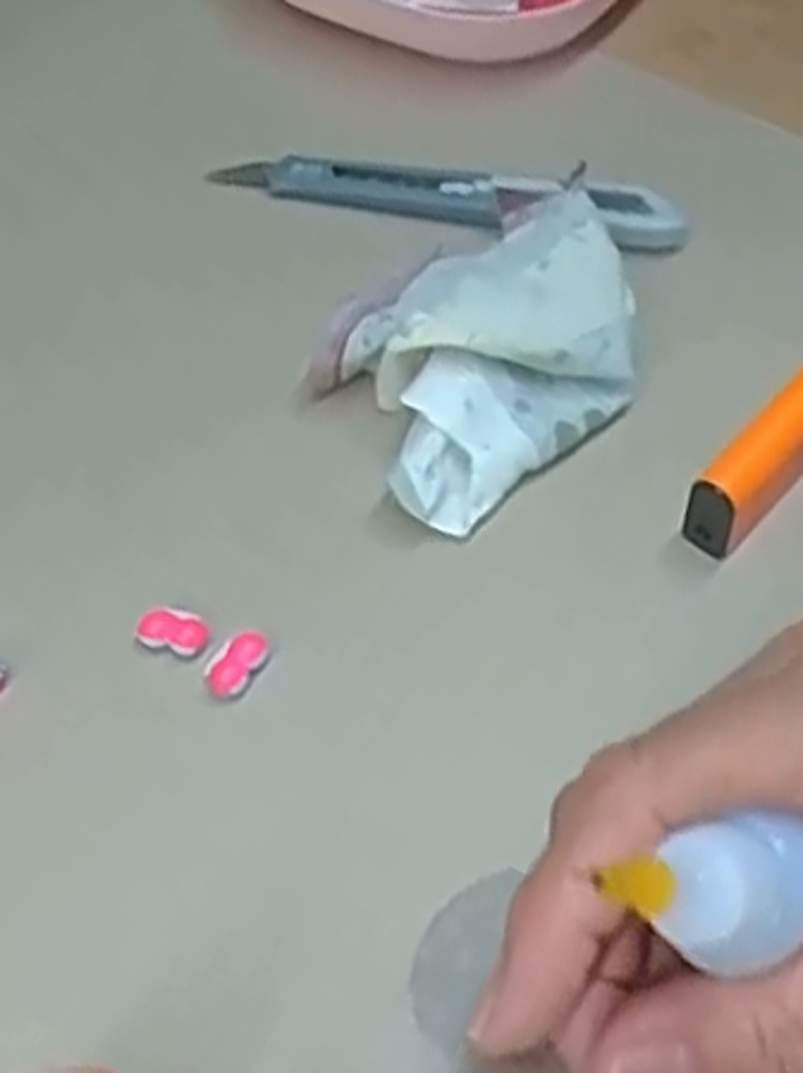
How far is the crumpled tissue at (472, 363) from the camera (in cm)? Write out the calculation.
Edge pixels: (312, 386), (582, 188)
Real span ~ 8.4 cm
Apparent span = sqrt((582 - 312)**2 + (386 - 188)**2) = 335 px
Focal length ~ 1410 px
Distance from the camera = focal length * real span / apparent span = 1410 * 8.4 / 335 = 35.4 cm
